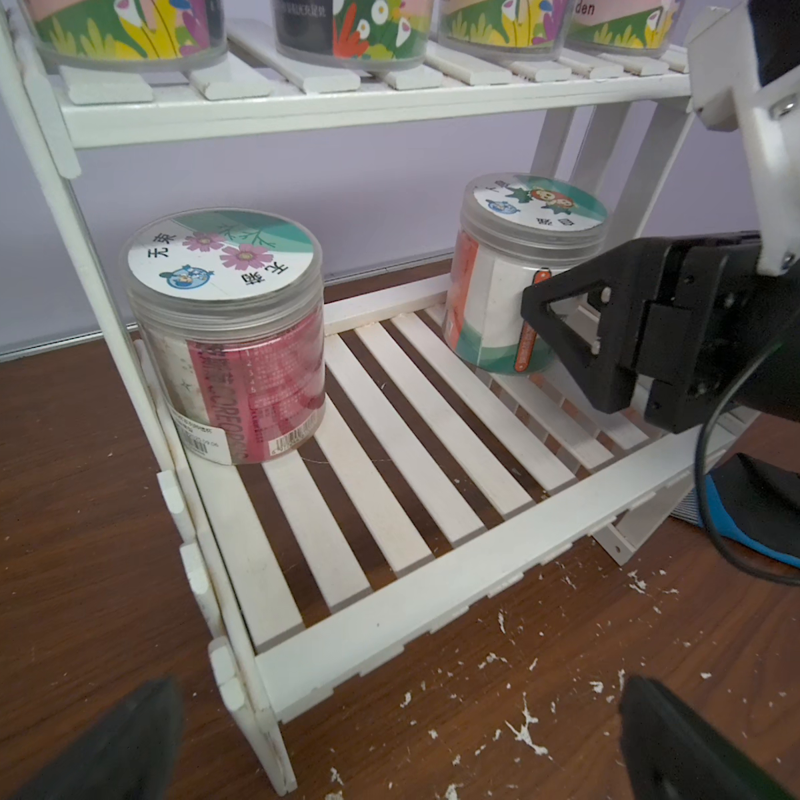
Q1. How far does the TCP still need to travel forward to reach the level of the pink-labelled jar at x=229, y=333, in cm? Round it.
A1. 11 cm more.

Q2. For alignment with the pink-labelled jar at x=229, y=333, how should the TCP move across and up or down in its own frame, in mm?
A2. Move 62 mm to the left and 41 mm up.

